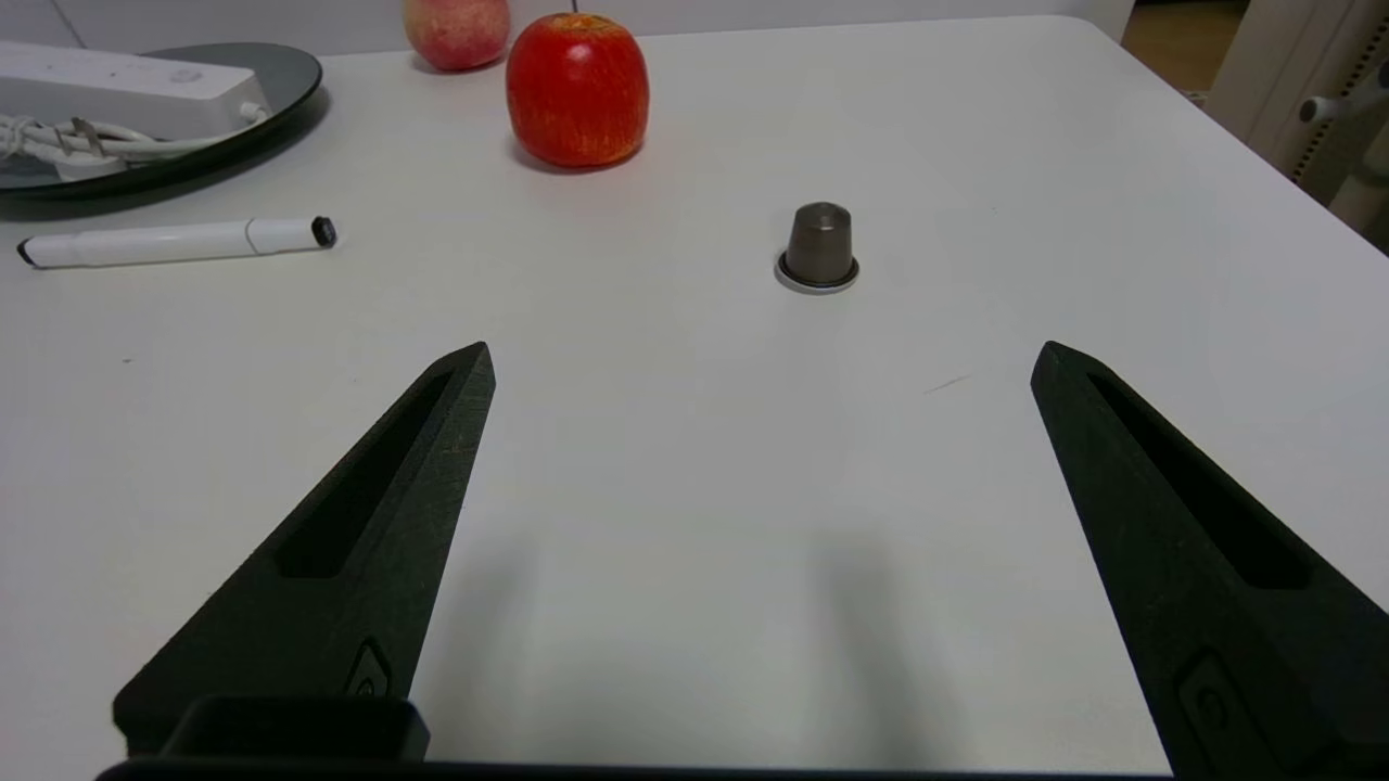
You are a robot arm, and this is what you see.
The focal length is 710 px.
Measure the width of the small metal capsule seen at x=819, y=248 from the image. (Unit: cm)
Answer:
approximately 3.1 cm
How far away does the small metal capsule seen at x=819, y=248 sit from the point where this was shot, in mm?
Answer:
approximately 284 mm
